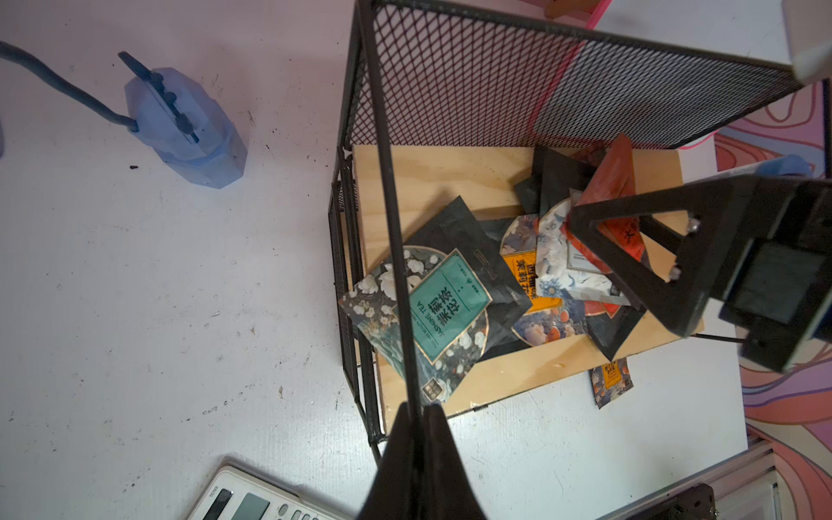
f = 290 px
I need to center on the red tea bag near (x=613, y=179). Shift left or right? right
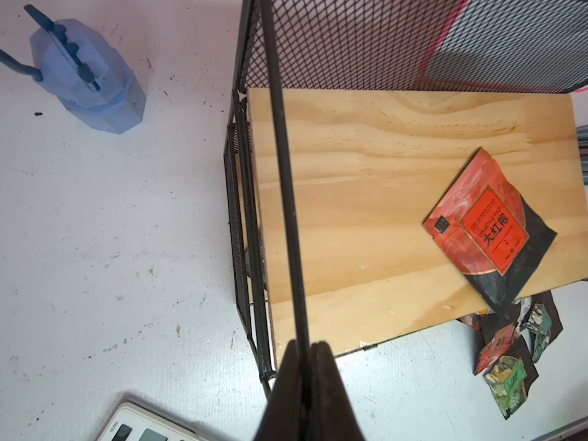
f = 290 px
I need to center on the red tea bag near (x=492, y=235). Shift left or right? right
